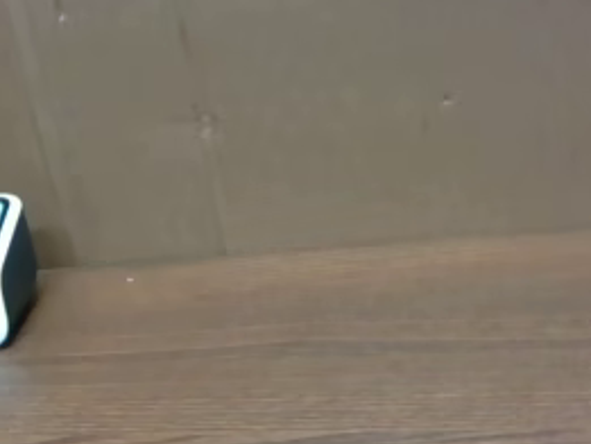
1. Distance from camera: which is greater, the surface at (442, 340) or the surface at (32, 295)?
the surface at (32, 295)
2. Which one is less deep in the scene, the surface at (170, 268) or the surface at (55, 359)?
the surface at (55, 359)
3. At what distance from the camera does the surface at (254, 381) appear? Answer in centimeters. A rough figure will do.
46 cm
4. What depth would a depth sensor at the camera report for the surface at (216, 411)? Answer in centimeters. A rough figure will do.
43 cm
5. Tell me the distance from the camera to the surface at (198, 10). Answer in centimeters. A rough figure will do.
58 cm
